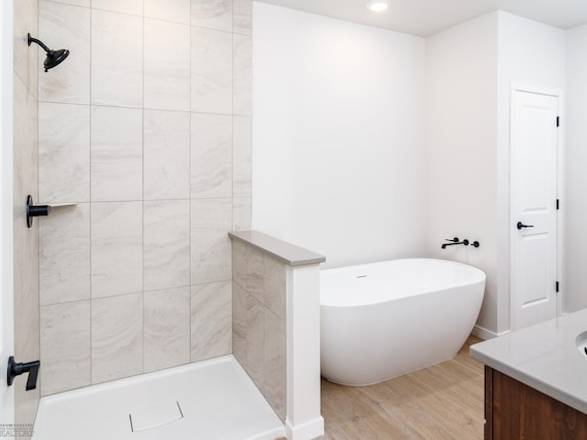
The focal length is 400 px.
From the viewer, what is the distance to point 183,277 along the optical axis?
2.77 m

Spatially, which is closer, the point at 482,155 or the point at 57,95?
the point at 57,95

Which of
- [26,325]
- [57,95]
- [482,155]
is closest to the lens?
[26,325]

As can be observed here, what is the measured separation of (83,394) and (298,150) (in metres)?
2.21

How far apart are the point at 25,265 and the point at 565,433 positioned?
2.07m

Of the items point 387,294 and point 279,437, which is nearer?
point 279,437

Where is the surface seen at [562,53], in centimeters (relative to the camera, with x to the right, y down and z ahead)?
(239, -148, 350)

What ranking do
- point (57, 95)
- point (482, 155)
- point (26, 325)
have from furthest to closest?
point (482, 155)
point (57, 95)
point (26, 325)

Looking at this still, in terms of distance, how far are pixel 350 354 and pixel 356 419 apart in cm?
36

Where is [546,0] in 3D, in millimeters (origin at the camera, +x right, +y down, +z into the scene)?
(1872, -1627, 2922)

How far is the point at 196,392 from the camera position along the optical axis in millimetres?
2522

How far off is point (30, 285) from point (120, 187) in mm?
797

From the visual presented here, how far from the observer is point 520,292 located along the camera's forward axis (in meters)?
3.31

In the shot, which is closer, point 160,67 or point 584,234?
point 160,67

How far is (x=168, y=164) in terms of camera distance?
2.69m

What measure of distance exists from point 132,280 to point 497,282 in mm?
2739

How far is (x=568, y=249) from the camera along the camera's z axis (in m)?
3.58

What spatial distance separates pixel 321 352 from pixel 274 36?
230cm

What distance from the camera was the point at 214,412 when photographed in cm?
229

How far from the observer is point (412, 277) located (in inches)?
137

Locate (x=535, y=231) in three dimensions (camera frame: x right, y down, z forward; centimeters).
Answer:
(209, 10, 340)

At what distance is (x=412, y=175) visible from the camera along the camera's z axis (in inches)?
148

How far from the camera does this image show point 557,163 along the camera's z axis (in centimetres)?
351
